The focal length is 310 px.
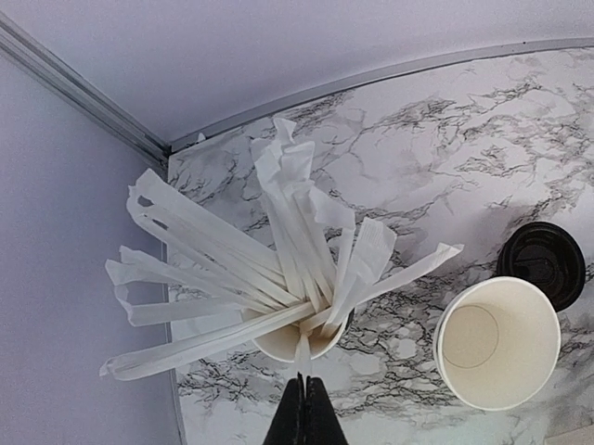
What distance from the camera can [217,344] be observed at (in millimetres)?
207

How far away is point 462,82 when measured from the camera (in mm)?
355

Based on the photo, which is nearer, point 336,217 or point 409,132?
point 336,217

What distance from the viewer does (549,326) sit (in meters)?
0.159

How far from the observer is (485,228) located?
0.300m

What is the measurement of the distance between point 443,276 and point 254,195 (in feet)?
0.817

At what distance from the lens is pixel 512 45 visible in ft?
1.143

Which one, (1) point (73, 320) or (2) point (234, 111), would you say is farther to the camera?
(2) point (234, 111)

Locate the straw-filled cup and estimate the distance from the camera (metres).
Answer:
(278,345), 0.237 metres

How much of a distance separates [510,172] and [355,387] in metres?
0.297

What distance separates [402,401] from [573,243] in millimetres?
234

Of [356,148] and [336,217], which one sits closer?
[336,217]

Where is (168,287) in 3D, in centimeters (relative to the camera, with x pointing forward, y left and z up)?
(40.7, 18.9, -8.3)

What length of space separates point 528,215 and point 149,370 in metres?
0.382

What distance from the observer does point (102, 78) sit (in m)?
0.339

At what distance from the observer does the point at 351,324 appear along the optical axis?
0.318 metres

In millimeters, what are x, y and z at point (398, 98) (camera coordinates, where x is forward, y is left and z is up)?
(378, -127, 172)

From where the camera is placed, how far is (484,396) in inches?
6.62
